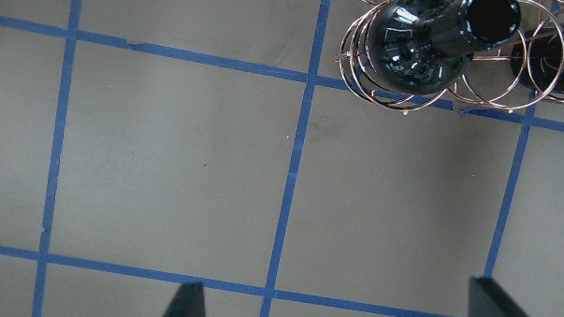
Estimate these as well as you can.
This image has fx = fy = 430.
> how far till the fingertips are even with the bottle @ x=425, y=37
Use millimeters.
110 millimeters
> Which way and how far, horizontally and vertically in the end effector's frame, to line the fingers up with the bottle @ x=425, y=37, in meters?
0.062 meters to the right, then 0.104 meters up
